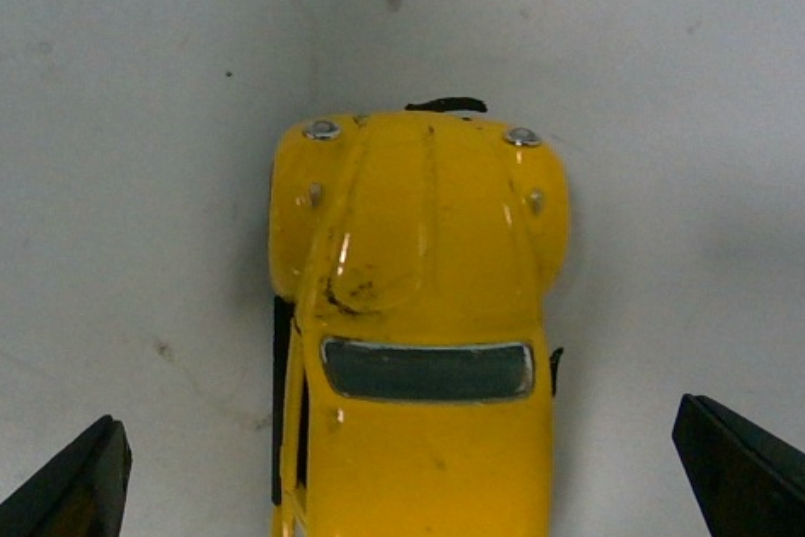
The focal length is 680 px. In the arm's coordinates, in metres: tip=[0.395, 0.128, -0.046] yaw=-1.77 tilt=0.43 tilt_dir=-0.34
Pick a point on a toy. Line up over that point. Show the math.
Toy: at (416, 225)
Spot straight below the gripper: (371, 421)
Gap right in the picture ≈ 0.005 m
Gap up in the picture ≈ 0.030 m
Picture right, in the arm's axes = (cos(yaw), sin(yaw)) = (cos(-1.77), sin(-1.77)) = (-0.198, -0.980)
Picture up, in the arm's axes = (-sin(yaw), cos(yaw)) = (0.980, -0.198)
Move = gap right × picture right + gap up × picture up = 0.005 × (-0.198, -0.980) + 0.030 × (0.980, -0.198) = (0.028, -0.011) m
New position = tip + move = (0.395, 0.128) + (0.028, -0.011) = (0.423, 0.117) m
Length of the move = √(0.028² + (-0.011)²) = 0.030 m
Lined up before moving (within 0.02 m)? 0.030 ≥ 0.02, so no
